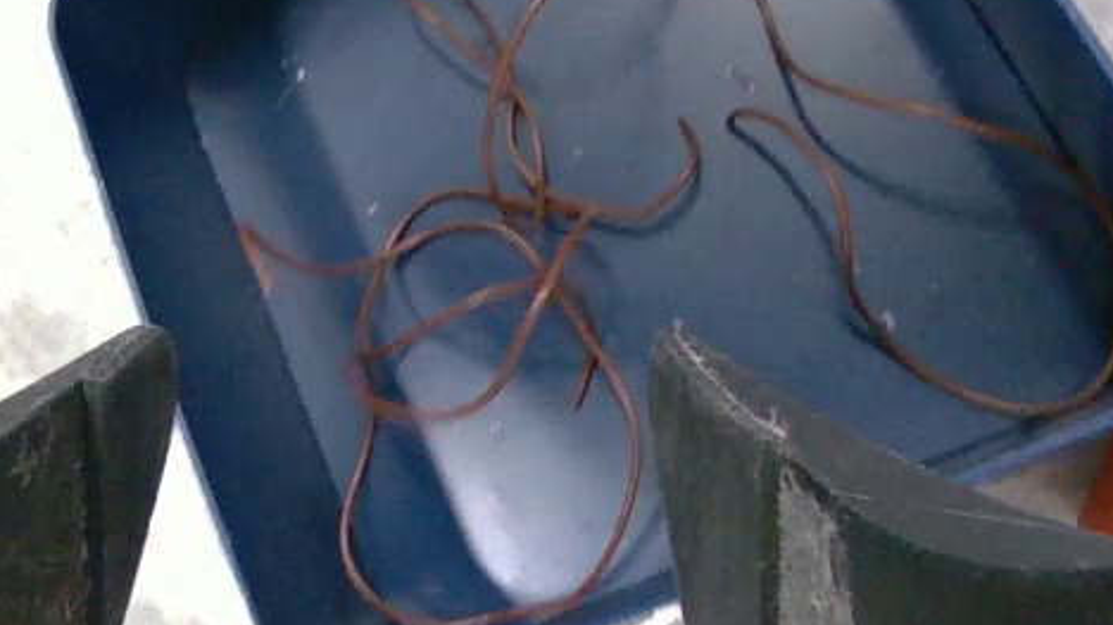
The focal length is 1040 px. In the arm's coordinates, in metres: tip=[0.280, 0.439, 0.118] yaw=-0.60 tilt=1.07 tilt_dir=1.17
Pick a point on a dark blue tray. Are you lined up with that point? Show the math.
Dark blue tray: at (279, 112)
Going straight down, the gripper lands at: (577, 373)
Offset right in the picture ≈ -0.081 m
Offset up in the picture ≈ 0.071 m
Picture right, in the arm's axes = (cos(yaw), sin(yaw)) = (cos(-0.60), sin(-0.60)) = (0.825, -0.565)
Picture up, in the arm's axes = (-sin(yaw), cos(yaw)) = (0.565, 0.825)
Move = offset right * picture right + offset up * picture up = -0.081 * (0.825, -0.565) + 0.071 * (0.565, 0.825) = (-0.027, 0.104) m
Target = tip + move = (0.280, 0.439) + (-0.027, 0.104) = (0.253, 0.543) m
Distance to move = sqrt((-0.027)^2 + 0.104^2) = 0.107 m
Lined up (within 0.02 m)? 0.107 >= 0.02, so no
